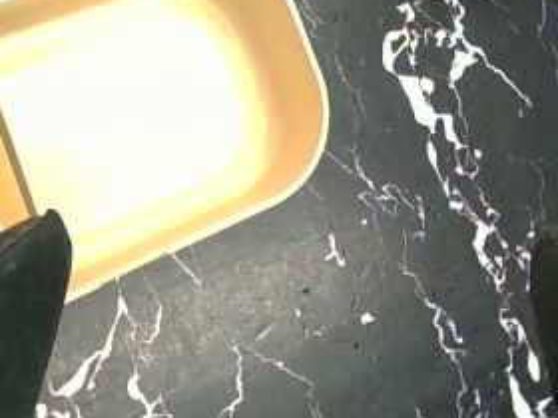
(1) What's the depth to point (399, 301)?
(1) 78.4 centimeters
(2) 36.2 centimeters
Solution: 2
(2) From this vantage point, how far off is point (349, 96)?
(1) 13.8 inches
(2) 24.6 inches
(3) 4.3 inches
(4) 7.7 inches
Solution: 1
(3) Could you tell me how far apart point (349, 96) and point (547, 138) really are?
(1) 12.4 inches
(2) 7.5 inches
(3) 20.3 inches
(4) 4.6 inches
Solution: 4
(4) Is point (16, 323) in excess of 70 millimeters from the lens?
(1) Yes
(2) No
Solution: 1
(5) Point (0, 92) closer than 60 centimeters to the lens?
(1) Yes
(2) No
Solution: 1
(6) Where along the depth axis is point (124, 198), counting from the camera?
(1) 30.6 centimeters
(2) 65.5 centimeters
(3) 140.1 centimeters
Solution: 1
